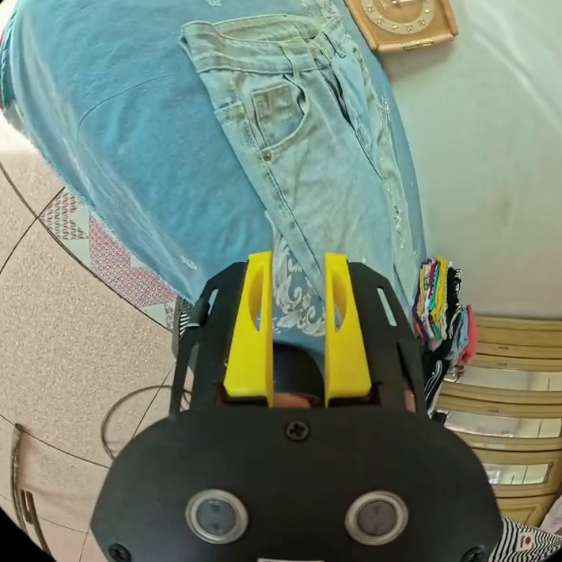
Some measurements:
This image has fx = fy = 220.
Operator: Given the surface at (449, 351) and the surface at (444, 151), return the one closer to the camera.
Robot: surface at (444, 151)
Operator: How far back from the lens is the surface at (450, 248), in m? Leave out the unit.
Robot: 1.371
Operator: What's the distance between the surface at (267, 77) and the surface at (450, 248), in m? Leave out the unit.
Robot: 1.734
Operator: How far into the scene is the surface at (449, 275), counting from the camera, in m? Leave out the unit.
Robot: 1.214
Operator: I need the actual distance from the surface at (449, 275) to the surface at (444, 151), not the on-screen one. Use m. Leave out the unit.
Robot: 0.787
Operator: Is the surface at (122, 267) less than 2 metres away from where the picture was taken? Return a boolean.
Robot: True
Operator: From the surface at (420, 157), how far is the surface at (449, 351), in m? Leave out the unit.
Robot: 1.382
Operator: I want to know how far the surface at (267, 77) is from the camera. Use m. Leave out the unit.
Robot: 0.234
